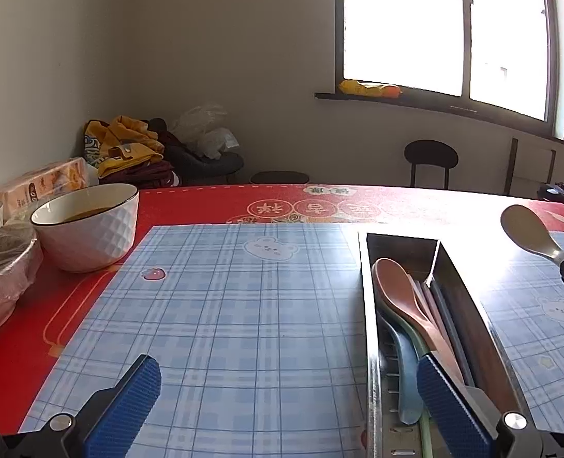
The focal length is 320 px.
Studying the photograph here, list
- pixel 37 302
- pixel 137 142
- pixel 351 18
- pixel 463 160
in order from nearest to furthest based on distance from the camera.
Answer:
pixel 37 302 < pixel 137 142 < pixel 351 18 < pixel 463 160

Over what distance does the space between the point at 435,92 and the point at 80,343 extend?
1637 mm

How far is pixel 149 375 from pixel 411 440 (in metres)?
0.15

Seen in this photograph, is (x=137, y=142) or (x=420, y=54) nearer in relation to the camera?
(x=137, y=142)

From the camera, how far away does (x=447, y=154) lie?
47.91 inches

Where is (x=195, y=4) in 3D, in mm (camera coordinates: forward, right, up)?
(1059, -357, 950)

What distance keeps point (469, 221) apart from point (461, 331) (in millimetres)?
324

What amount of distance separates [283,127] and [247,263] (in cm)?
103.2

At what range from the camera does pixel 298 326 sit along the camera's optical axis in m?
0.25

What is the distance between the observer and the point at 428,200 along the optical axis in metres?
0.57

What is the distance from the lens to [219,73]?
46.38 inches

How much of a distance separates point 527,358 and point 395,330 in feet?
0.43

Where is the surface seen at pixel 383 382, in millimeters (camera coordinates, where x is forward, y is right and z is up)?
(191, 69, -103)

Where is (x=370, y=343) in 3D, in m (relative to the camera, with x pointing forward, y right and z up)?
(0.175, 0.053, -0.067)

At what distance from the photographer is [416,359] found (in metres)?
0.18

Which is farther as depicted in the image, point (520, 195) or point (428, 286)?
point (520, 195)

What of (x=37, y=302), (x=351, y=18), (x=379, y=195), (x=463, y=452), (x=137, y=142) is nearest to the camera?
(x=463, y=452)

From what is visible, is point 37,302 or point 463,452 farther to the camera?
point 37,302

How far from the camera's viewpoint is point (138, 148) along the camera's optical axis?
0.83m

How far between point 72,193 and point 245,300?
31.3 cm

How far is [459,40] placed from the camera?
4.023 ft

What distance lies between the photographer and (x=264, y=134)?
1.28 m

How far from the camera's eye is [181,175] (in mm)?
999
